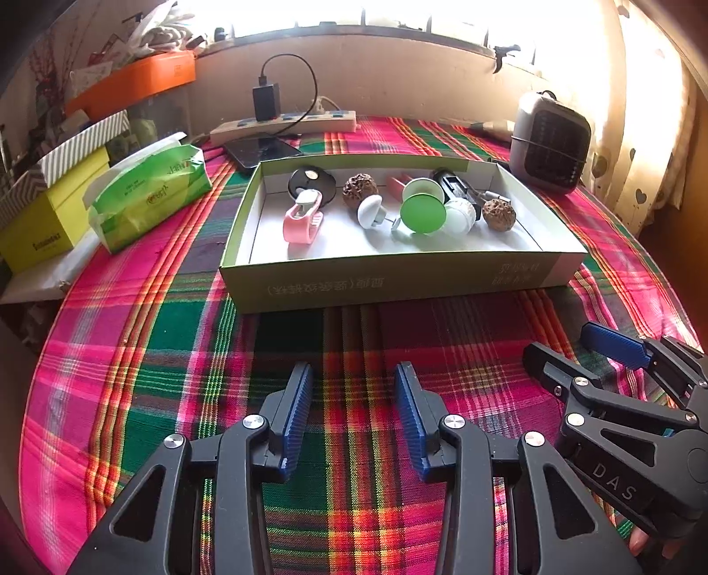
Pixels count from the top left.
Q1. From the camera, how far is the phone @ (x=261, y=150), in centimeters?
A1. 30.0

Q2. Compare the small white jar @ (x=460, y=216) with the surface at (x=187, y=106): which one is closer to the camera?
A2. small white jar @ (x=460, y=216)

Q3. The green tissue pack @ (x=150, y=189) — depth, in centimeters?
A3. 19.6

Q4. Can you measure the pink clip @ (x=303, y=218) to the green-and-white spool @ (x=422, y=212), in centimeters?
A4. 8.3

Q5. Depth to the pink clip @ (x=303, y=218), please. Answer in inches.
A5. 6.7

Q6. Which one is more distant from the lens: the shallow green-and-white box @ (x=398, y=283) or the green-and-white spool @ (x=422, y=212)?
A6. green-and-white spool

